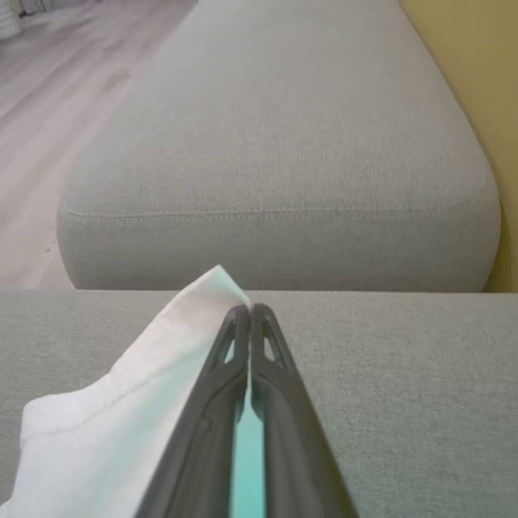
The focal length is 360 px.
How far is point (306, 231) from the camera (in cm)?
40.4
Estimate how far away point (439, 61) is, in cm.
60.1
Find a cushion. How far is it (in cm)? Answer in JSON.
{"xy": [281, 162], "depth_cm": 41.8}
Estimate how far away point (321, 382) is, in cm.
21.7
